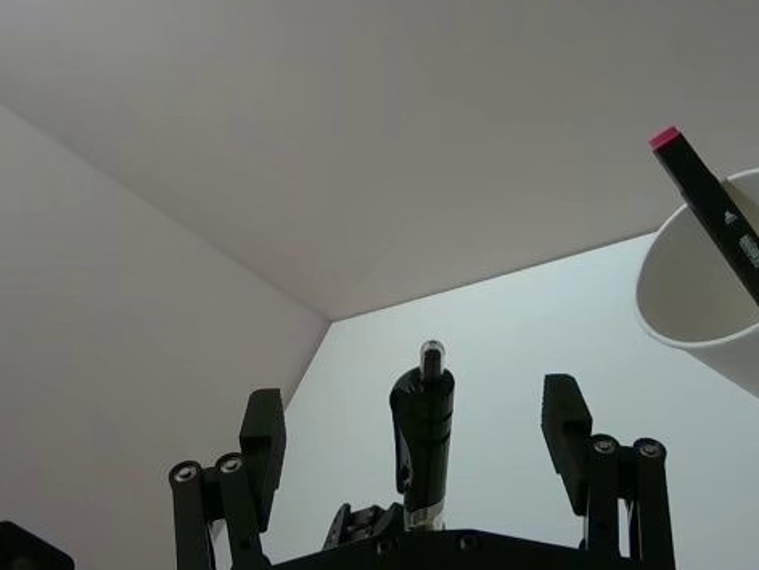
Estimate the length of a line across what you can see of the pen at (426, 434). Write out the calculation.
True span ≈ 1.6 cm
Edges: (394, 434), (451, 434)
Span in pixels = 451 − 394 = 57 px
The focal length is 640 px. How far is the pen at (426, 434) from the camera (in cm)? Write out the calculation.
Depth = focal length × true span / span in pixels = 640 × 1.6 / 57 = 18.0 cm
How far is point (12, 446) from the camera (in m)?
0.704
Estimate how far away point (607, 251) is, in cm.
54.2
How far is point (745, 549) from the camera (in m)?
0.315
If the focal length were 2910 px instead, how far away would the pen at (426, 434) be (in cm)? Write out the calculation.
Depth = focal length × true span / span in pixels = 2910 × 1.6 / 57 = 81.7 cm
